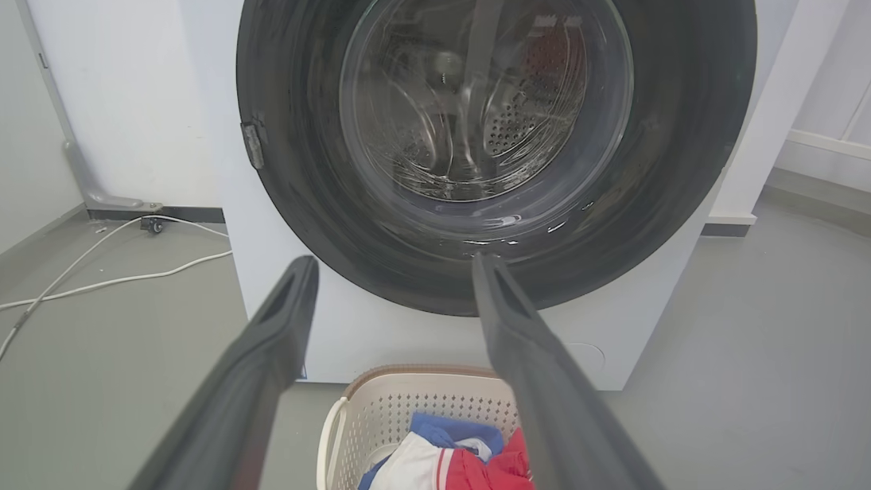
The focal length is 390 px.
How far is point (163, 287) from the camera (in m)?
0.901
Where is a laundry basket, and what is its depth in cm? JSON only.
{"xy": [452, 391], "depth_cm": 54.4}
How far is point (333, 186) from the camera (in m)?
0.438
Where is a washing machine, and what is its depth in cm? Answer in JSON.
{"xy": [464, 109], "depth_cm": 45.8}
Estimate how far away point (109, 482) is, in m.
0.529
